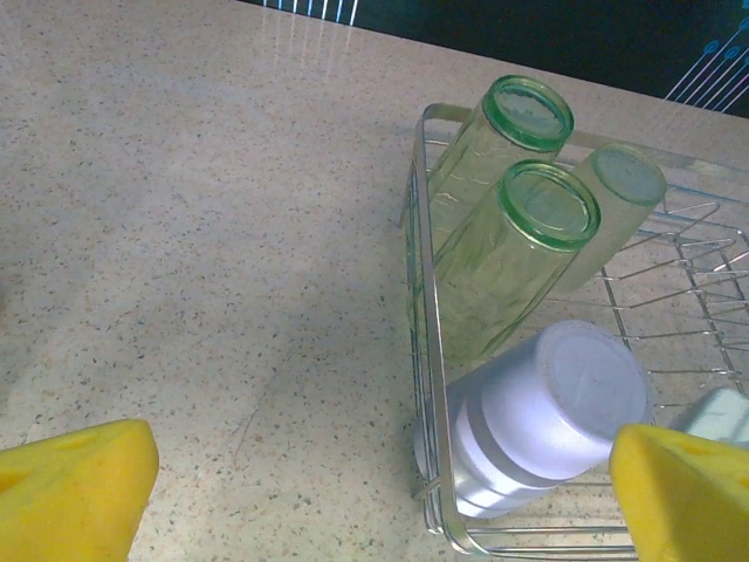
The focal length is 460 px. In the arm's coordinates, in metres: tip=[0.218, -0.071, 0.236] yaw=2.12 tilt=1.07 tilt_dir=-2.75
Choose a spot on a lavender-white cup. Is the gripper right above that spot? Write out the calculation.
Lavender-white cup: at (550, 410)
Where the gripper would land: (279, 530)
Error right in the image ≈ 0.096 m
Error up in the image ≈ 0.038 m
Image right, in the arm's axes = (cos(yaw), sin(yaw)) = (cos(2.12), sin(2.12)) = (-0.522, 0.853)
Image up, in the arm's axes = (-sin(yaw), cos(yaw)) = (-0.853, -0.522)
Move = error right × image right + error up × image up = 0.096 × (-0.522, 0.853) + 0.038 × (-0.853, -0.522) = (-0.083, 0.062) m
Goal = tip + move = (0.218, -0.071) + (-0.083, 0.062) = (0.135, -0.009) m
Distance to move = √((-0.083)² + 0.062²) = 0.104 m
Lined up (within 0.02 m)? 0.104 ≥ 0.02, so no
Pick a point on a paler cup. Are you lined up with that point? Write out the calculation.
Paler cup: at (614, 199)
Where the gripper would land: (279, 530)
Error right in the image ≈ 0.196 m
Error up in the image ≈ 0.201 m
Image right, in the arm's axes = (cos(yaw), sin(yaw)) = (cos(2.12), sin(2.12)) = (-0.522, 0.853)
Image up, in the arm's axes = (-sin(yaw), cos(yaw)) = (-0.853, -0.522)
Move = error right × image right + error up × image up = 0.196 × (-0.522, 0.853) + 0.201 × (-0.853, -0.522) = (-0.274, 0.062) m
Goal = tip + move = (0.218, -0.071) + (-0.274, 0.062) = (-0.056, -0.009) m
Distance to move = √((-0.274)² + 0.062²) = 0.281 m
Lined up (within 0.02 m)? 0.281 ≥ 0.02, so no
